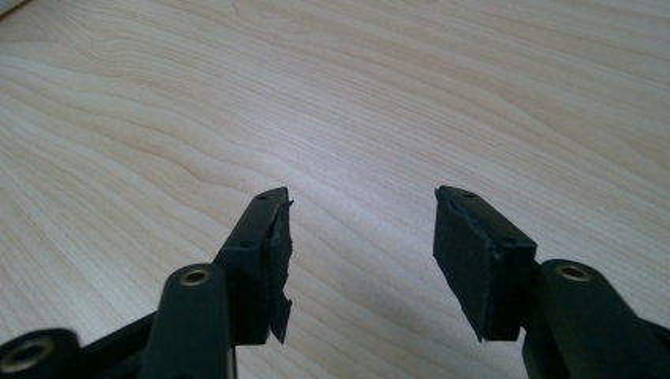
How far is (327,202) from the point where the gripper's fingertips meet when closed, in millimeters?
58

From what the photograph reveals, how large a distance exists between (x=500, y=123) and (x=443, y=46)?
6.8cm

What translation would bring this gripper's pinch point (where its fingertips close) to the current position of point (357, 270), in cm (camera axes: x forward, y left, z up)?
(3.9, -0.2, -2.9)

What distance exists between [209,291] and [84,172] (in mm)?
180

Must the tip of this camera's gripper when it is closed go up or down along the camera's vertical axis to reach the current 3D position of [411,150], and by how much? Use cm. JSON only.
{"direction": "up", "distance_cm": 2.7}

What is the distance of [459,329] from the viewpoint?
0.136m

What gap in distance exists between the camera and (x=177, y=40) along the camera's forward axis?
0.247 meters

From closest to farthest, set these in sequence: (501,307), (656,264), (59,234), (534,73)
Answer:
(501,307) → (656,264) → (59,234) → (534,73)

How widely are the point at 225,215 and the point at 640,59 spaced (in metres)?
0.245

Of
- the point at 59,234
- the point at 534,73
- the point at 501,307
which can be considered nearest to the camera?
the point at 501,307

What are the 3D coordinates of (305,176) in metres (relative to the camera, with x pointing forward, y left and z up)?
(0.178, 0.015, 0.007)

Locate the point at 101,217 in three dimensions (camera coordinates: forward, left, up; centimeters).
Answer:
(17.8, 12.1, -1.5)

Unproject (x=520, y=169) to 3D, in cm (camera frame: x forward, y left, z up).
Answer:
(16.8, -9.1, 1.0)

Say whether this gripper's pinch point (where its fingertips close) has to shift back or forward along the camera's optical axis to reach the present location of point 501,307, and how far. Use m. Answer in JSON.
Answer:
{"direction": "back", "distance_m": 0.040}

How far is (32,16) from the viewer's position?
0.936 feet

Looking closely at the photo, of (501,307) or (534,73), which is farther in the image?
(534,73)

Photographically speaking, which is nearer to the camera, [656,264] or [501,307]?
[501,307]

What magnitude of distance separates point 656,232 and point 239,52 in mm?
247

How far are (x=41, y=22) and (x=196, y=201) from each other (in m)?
0.242

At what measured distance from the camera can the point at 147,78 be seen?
23.0cm

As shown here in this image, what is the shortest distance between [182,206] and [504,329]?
15.6 cm

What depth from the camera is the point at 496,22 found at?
221mm

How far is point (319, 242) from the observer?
160mm

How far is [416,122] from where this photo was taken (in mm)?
188

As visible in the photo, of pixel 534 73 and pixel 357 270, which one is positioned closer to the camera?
pixel 357 270

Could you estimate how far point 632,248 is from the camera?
144mm

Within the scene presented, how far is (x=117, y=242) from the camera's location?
0.170 metres
